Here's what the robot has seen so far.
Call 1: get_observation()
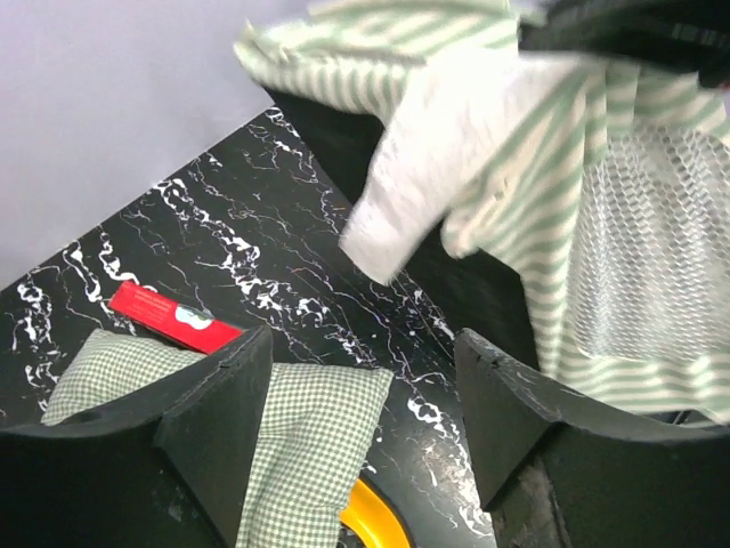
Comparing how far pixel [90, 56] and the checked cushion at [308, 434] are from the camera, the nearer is the checked cushion at [308, 434].
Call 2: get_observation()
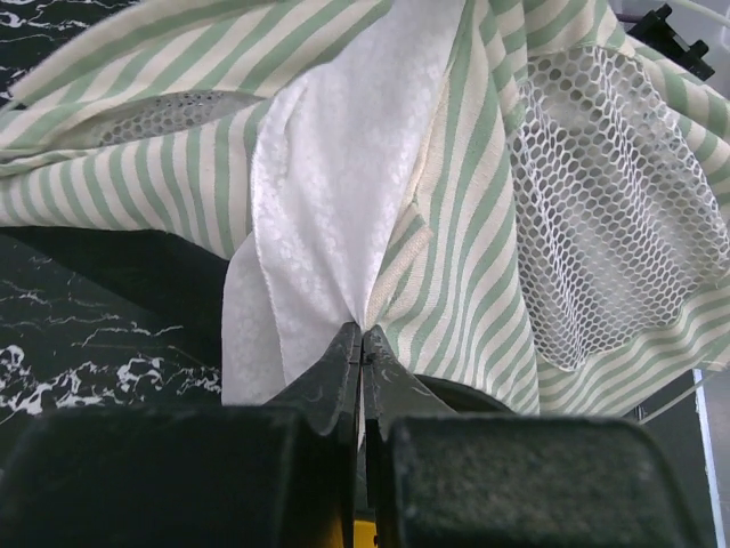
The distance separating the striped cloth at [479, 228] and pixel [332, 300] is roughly 0.068 m.
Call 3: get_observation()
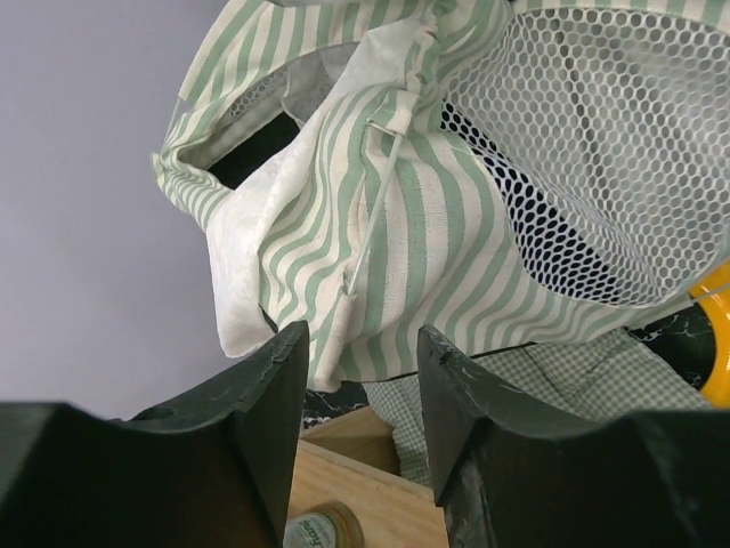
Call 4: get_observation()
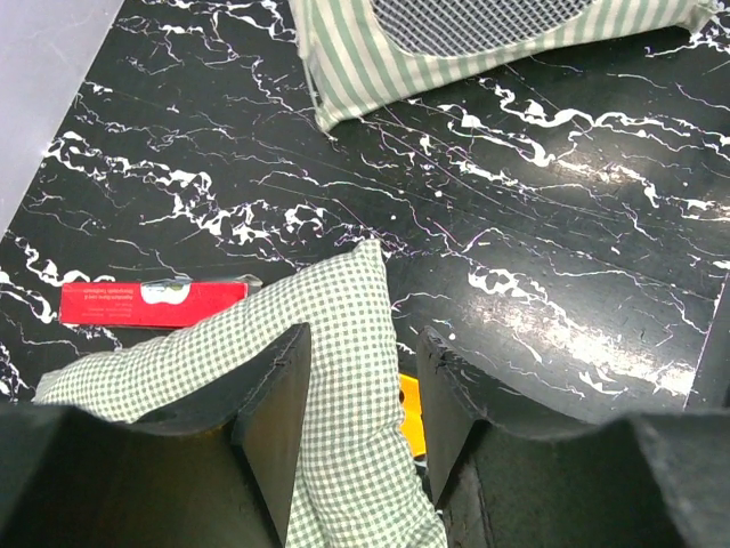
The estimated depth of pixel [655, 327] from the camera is 0.378 m.
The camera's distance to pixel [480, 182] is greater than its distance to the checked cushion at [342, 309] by 0.102 m.
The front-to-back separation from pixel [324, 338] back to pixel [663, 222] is 0.070 m.
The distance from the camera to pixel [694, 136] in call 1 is 0.256 m.
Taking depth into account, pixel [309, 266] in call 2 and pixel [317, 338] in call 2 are 0.024 m apart.
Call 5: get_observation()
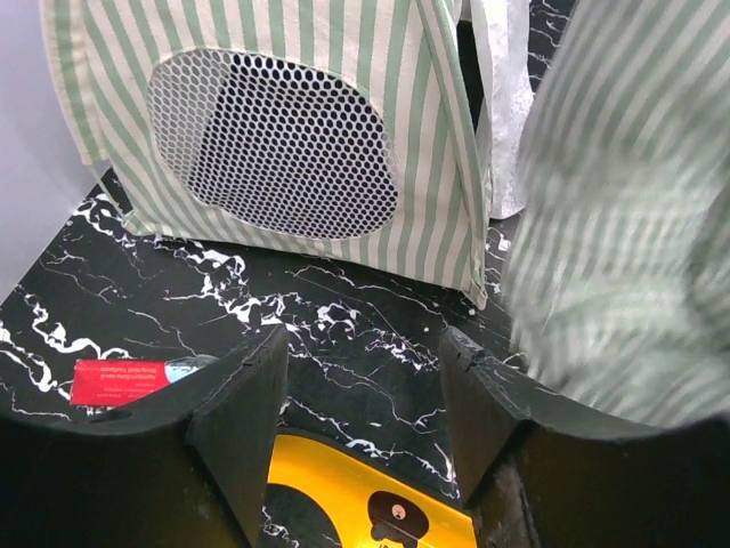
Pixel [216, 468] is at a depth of 0.082 m.
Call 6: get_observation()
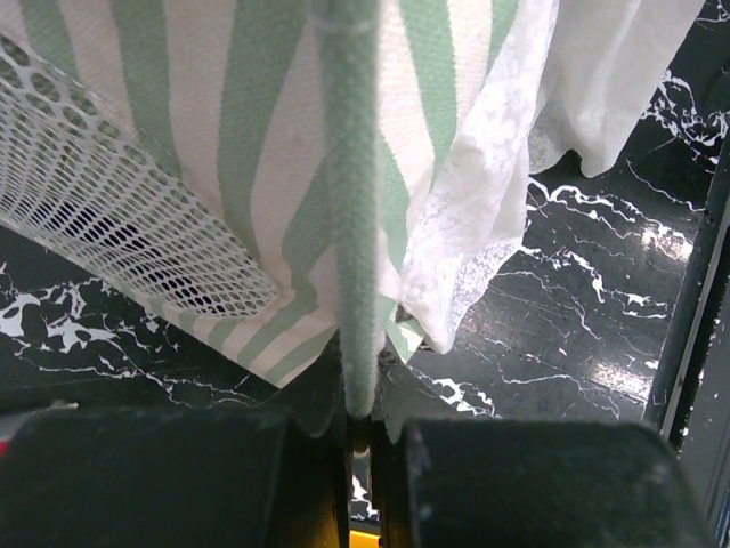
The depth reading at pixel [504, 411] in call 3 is 0.078 m.
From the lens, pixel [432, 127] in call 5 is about 0.274 m away.
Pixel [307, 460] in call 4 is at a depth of 0.314 m.
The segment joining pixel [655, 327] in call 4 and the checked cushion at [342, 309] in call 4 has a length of 0.272 m.
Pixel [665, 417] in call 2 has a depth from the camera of 0.421 m.
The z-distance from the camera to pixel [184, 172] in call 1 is 0.695 m.
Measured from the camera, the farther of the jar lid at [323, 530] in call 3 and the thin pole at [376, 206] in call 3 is the jar lid.
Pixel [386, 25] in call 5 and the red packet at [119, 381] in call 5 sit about 0.358 m from each other.
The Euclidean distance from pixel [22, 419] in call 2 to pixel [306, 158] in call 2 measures 0.419 m.
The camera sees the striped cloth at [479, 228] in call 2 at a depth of 0.174 m.
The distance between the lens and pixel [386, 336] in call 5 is 0.439 m.
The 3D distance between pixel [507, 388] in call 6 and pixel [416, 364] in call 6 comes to 0.263 m.
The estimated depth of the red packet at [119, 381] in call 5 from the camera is 0.391 m.
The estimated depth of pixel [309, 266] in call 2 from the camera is 0.146 m.
